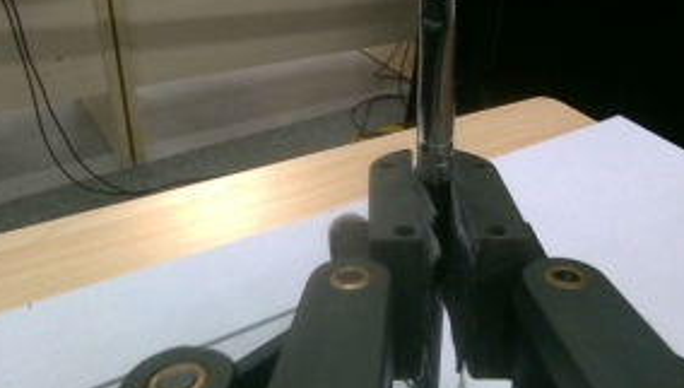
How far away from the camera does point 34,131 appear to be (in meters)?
1.682

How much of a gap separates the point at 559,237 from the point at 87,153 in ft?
5.041

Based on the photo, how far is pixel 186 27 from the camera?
141.2cm

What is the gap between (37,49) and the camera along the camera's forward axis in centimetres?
121.8

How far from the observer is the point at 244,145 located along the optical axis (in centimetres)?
173.3

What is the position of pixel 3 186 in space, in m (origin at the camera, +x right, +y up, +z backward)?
(-0.913, 0.022, -1.478)

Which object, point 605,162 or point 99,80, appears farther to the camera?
point 99,80

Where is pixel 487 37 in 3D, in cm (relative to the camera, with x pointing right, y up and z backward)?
(41.6, 44.6, -144.0)

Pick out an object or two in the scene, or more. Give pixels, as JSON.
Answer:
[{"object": "makeup brush", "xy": [437, 54]}]

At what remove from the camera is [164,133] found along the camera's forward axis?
1.695 metres

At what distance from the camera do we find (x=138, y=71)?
4.628 ft

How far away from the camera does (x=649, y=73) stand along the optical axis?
105.8cm

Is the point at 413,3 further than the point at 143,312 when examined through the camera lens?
Yes

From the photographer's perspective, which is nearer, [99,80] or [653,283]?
[653,283]

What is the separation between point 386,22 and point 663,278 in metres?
1.575

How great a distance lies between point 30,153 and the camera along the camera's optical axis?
159.7cm

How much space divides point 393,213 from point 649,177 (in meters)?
0.498

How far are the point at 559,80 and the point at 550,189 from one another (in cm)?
94.8
